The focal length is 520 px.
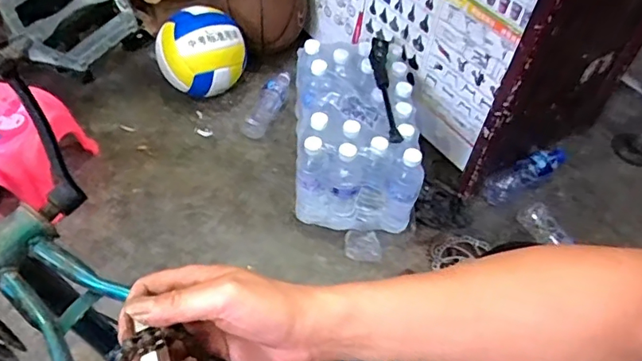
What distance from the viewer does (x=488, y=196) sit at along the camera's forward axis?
1.153 metres

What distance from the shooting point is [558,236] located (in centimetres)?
109.1

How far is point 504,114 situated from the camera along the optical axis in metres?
0.937

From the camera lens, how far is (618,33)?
1.031 meters

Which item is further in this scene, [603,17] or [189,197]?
[189,197]

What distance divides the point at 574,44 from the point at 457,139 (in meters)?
0.313

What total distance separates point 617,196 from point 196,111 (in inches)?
39.10

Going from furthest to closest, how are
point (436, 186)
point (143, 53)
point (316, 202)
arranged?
point (143, 53)
point (436, 186)
point (316, 202)

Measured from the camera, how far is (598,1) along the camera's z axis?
33.26 inches

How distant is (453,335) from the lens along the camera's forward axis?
1.219 ft

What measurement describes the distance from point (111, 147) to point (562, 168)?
103.2 centimetres

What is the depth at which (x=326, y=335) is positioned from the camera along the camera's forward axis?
1.192 ft

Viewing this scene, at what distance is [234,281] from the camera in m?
0.346

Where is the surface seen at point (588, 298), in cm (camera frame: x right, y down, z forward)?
(18.4, 8.1, 36.2)

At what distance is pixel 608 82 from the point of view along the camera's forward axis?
3.853ft

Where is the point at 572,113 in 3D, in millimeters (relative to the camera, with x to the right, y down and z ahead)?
(550, -147, 1147)

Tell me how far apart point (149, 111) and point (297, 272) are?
55.5cm

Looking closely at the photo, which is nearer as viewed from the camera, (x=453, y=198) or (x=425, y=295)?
(x=425, y=295)

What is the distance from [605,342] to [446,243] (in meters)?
0.709

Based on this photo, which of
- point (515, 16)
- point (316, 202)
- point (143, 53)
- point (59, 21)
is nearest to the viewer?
point (59, 21)

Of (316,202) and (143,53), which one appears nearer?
(316,202)

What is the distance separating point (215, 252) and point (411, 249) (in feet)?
1.312

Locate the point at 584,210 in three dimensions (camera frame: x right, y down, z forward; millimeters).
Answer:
(574, 65, 1144)
